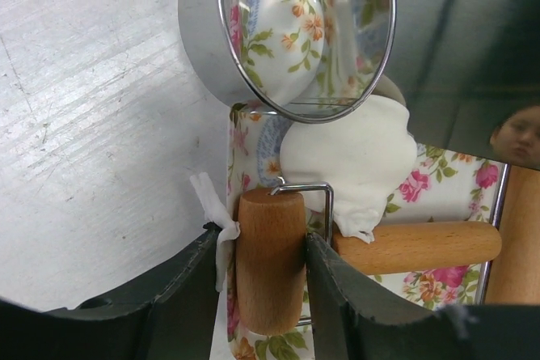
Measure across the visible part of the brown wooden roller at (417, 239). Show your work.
Actual size ≈ 2.4 cm
Endpoints: (416, 223), (419, 270)
Apparent size = √((419 - 416)² + (270 - 223)²) = 47 px
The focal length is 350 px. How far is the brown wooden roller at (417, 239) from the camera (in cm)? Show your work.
Distance from the camera = focal length · actual size / apparent size = 350 · 2.4 / 47 = 17.9 cm
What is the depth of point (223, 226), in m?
0.145
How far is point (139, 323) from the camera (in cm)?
6.4
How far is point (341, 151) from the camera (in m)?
0.154
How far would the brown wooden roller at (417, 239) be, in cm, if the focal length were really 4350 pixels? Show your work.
Distance from the camera = focal length · actual size / apparent size = 4350 · 2.4 / 47 = 222.1 cm
